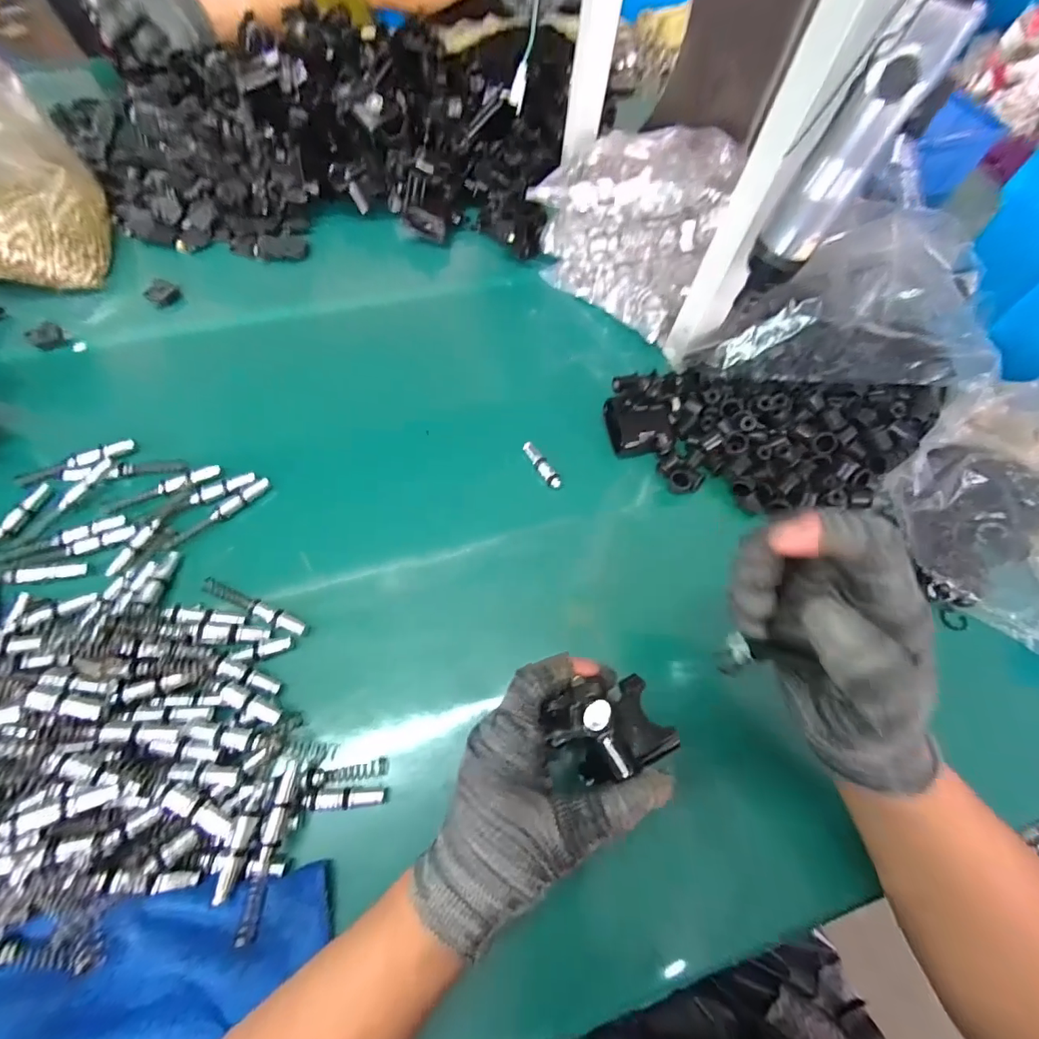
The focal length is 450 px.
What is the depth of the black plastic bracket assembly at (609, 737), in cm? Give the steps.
Opposite edges: (544, 733), (678, 733)
Actual span ≈ 7.2 cm
Span in the image = 678 − 544 = 134 px
Distance from the camera = focal length × actual span / span in the image = 450 × 7.2 / 134 = 24.2 cm
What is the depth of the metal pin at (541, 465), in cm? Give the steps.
Opposite edges: (523, 444), (559, 488)
Actual span ≈ 5.1 cm
Span in the image = √((559 − 523)² + (488 − 444)²) = 57 px
Distance from the camera = focal length × actual span / span in the image = 450 × 5.1 / 57 = 40.3 cm
